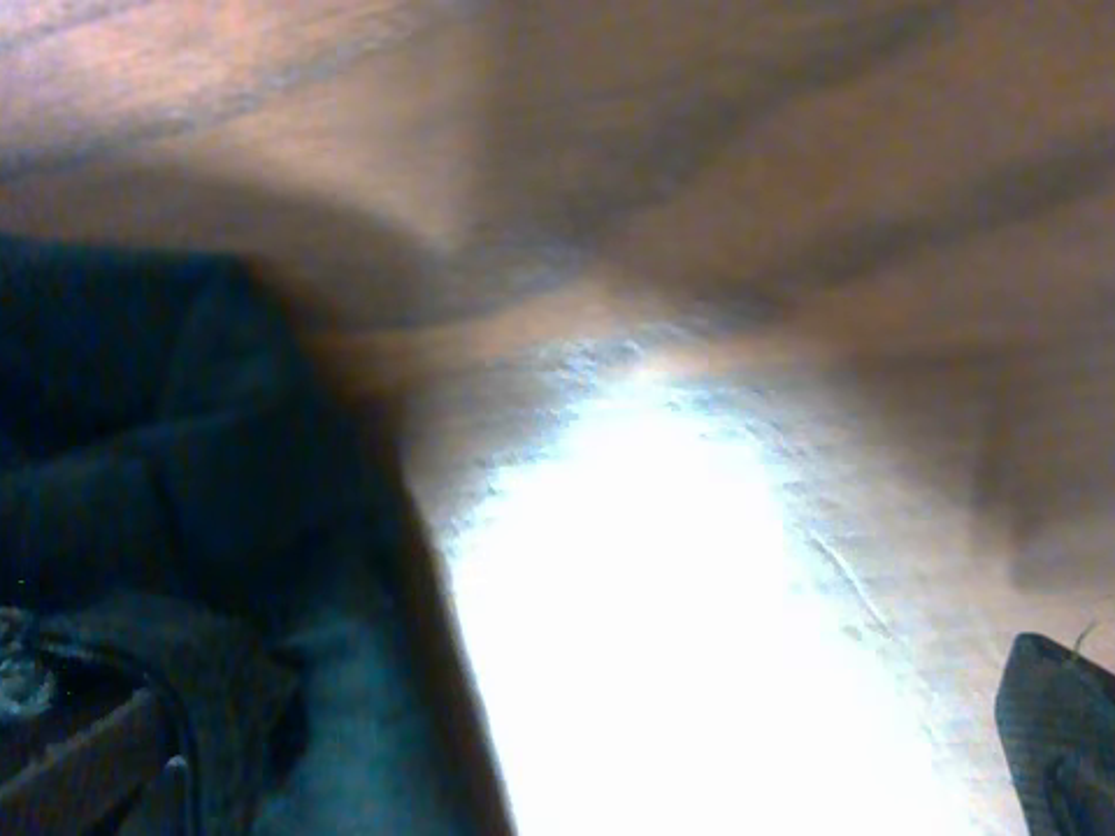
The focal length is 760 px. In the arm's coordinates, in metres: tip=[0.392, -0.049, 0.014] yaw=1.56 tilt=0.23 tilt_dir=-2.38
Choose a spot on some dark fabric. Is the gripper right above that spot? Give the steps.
Dark fabric: pixel (126, 451)
Spot straight below the gripper: (653, 590)
Error right in the image ≈ -0.077 m
Error up in the image ≈ 0.023 m
Image right, in the arm's axes = (cos(yaw), sin(yaw)) = (cos(1.56), sin(1.56)) = (0.011, 1.000)
Image up, in the arm's axes = (-sin(yaw), cos(yaw)) = (-1.000, 0.011)
Move = error right × image right + error up × image up = -0.077 × (0.011, 1.000) + 0.023 × (-1.000, 0.011) = (-0.024, -0.077) m
New position = tip + move = (0.392, -0.049) + (-0.024, -0.077) = (0.368, -0.126) m
Length of the move = √((-0.024)² + (-0.077)²) = 0.081 m
Lined up (within 0.02 m)? 0.081 ≥ 0.02, so no
